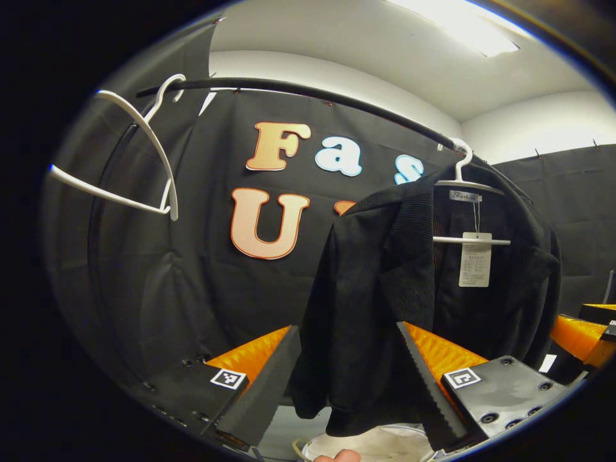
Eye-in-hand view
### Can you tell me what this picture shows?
A robot gripper's orange and black fingers reach toward a black jacket on a white hanger, with an empty hanger on the same rod and large decorative letters on a black backdrop behind.

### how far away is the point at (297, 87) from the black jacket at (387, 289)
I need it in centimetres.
The distance separating the black jacket at (387, 289) and the point at (297, 87) is roughly 32.4 cm.

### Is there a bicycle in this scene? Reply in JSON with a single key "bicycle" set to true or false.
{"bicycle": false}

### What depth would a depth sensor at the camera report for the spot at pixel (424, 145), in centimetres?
In camera coordinates, the spot at pixel (424, 145) has a depth of 101.0 cm.

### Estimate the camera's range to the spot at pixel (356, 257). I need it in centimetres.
In this image, the depth of the spot at pixel (356, 257) is roughly 28.0 cm.

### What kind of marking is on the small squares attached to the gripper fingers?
They carry black-and-white square patterns that look like fiducial tags.

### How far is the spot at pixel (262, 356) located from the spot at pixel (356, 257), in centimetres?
Measured point to point, the spot at pixel (262, 356) and the spot at pixel (356, 257) are 21.3 cm apart.

